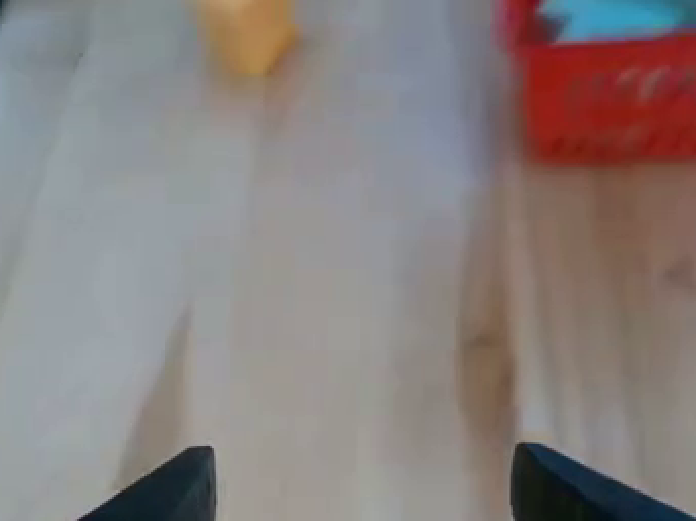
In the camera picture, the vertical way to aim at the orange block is up.
